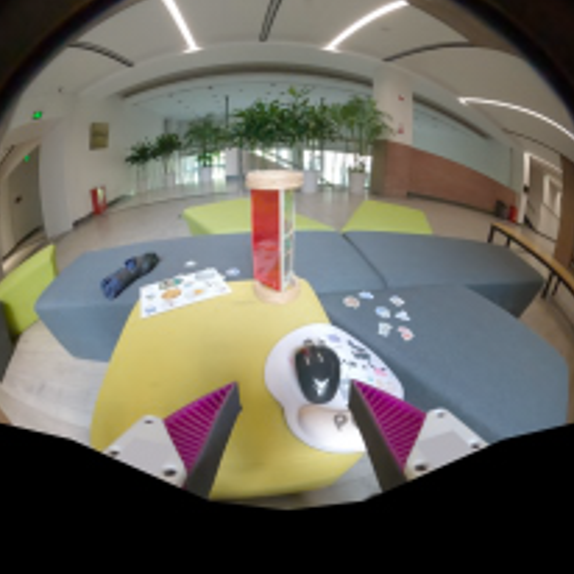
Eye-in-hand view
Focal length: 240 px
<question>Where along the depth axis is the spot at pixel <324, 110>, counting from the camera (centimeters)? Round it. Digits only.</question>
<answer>346</answer>
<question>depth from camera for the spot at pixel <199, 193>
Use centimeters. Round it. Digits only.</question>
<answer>429</answer>
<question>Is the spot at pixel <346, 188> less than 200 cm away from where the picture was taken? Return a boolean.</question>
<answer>false</answer>
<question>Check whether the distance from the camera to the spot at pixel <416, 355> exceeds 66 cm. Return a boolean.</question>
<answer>false</answer>
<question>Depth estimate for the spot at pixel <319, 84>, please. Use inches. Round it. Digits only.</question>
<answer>188</answer>
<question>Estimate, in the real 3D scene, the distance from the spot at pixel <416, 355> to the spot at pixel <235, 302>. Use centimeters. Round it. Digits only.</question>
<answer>40</answer>
